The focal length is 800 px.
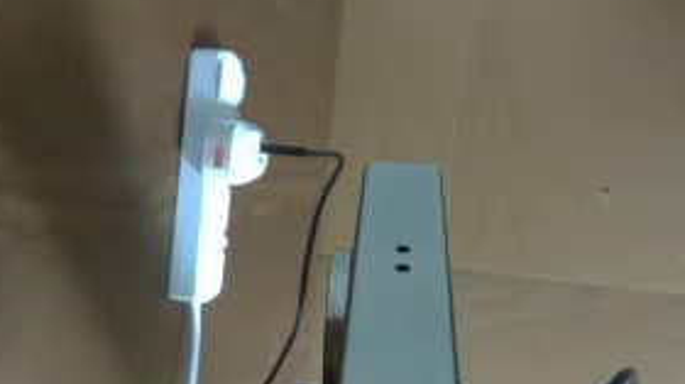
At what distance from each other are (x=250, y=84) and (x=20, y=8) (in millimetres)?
352

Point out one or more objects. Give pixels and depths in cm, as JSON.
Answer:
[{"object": "cardboard wall", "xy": [669, 125], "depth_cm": 93.9}]

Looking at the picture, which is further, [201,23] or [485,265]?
[485,265]

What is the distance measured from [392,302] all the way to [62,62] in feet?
1.414

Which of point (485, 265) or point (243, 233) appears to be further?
point (485, 265)

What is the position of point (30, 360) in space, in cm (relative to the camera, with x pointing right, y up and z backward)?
(-18.5, -10.0, -48.6)

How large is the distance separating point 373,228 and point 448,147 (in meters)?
0.914

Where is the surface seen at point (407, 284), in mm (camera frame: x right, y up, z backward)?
(8, -11, -100)

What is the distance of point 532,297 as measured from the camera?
3.214 feet

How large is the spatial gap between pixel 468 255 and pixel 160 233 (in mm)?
481

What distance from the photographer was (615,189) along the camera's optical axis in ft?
3.137

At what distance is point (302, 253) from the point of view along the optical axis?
100.1 centimetres

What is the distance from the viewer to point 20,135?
1.479ft

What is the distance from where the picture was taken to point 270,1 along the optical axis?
2.653ft

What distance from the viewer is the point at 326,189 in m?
1.059

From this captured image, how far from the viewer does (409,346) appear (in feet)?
0.294

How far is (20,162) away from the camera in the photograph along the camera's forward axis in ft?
1.488

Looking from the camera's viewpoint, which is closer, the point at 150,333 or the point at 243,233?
the point at 150,333
